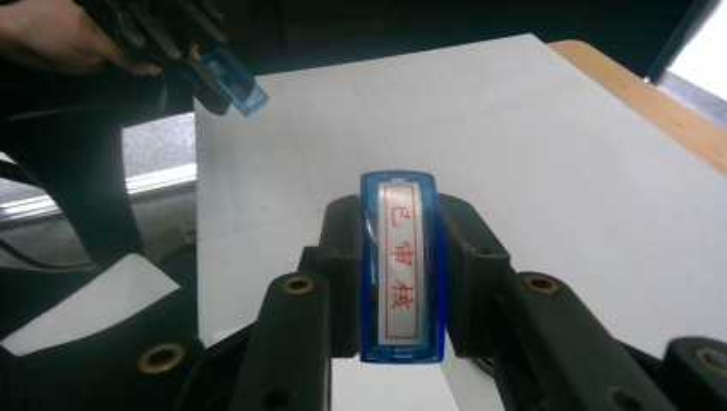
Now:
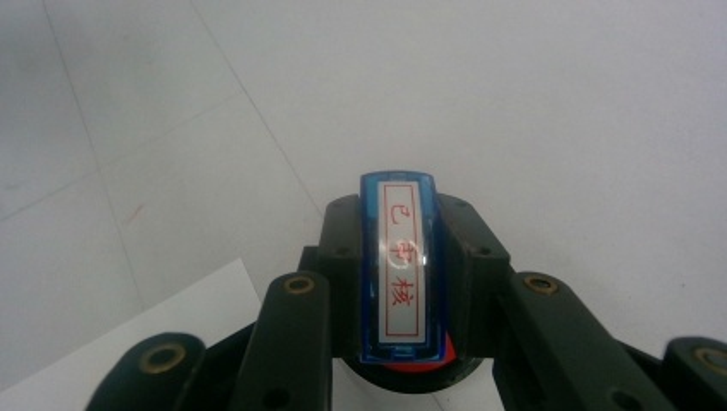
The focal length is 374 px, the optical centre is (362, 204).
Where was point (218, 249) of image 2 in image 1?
hidden
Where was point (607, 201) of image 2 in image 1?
[633, 308]
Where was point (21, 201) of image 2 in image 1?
[269, 219]
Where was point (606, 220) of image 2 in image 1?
[632, 318]
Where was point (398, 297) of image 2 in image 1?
moved
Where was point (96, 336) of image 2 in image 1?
hidden
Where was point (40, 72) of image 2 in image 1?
[282, 147]
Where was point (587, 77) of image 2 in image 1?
[626, 235]
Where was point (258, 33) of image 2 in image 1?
[422, 158]
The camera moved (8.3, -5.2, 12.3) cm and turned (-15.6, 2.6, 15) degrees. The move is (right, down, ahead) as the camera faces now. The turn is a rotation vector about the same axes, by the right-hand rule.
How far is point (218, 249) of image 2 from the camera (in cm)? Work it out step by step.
Match in image 1: hidden, so can't triangulate
Depth by eye ≈ 17.8 cm
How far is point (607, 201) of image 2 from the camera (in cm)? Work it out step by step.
Match in image 1: (633, 308)
Lens distortion: small
Corrected for the turn = (633, 308) rotated by (15.6, -2.6, -15) degrees = (609, 136)
Shift in y = 136 - 201 = -65 px
Pixels from centre = 136 - 204 = -68 px
Depth = (focal length · move down - pixels from centre · move ahead) / shift = (374 · (-5.2) - (-68) · 12.3) / (-65) = (-1944.8 - (-836.4)) / (-65) = -1108.4 / (-65) = 17.1 cm
